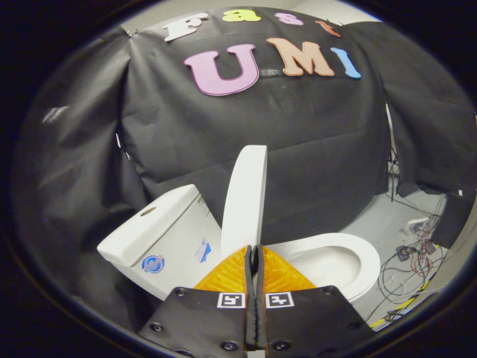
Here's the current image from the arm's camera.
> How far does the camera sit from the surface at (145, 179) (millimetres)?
617 millimetres or so.
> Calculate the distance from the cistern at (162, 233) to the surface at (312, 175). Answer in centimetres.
I get 67.1 centimetres.
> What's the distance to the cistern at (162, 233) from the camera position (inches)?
About 10.5 inches.
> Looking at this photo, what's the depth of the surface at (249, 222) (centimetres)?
The camera is 14.3 centimetres from the surface at (249, 222).
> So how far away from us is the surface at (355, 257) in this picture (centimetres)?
Roughly 31.7 centimetres.
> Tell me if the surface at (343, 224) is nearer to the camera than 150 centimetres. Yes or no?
yes
